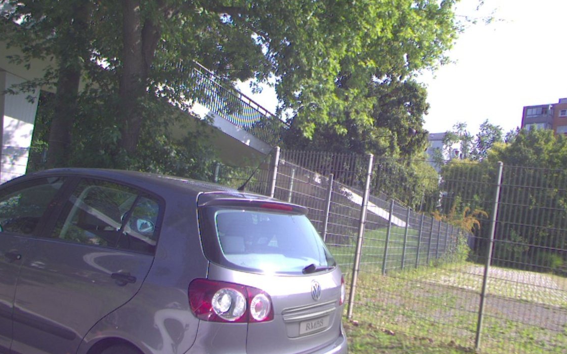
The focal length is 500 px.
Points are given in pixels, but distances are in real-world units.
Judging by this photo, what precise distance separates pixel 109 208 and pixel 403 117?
55.3ft

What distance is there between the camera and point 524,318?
9795 millimetres

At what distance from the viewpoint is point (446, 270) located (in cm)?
2155

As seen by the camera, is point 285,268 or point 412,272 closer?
point 285,268

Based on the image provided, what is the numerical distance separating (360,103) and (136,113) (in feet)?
14.4

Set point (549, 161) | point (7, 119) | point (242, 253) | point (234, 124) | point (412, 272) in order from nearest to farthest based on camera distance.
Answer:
point (242, 253), point (7, 119), point (412, 272), point (234, 124), point (549, 161)

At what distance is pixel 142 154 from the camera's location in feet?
31.4

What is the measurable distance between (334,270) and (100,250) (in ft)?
4.75

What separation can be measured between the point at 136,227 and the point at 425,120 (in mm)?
20253

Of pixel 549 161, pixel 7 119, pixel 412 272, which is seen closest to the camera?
pixel 7 119

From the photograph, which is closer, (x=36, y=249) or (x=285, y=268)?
(x=285, y=268)

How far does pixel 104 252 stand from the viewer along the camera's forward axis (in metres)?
2.92

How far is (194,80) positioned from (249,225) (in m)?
7.42

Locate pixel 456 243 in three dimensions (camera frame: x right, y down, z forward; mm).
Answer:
(10334, 3841, 29219)

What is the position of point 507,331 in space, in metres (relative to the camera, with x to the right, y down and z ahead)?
(3.67, 2.44, 7.89)

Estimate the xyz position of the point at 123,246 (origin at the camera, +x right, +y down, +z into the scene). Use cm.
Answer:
(-101, 42, 315)

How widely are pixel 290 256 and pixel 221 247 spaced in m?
0.73

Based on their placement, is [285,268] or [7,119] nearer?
[285,268]

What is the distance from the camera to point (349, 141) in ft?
66.3

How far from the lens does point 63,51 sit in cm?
864

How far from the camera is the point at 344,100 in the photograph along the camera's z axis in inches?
383

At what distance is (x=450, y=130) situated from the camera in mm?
78683

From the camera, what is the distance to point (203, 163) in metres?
8.73
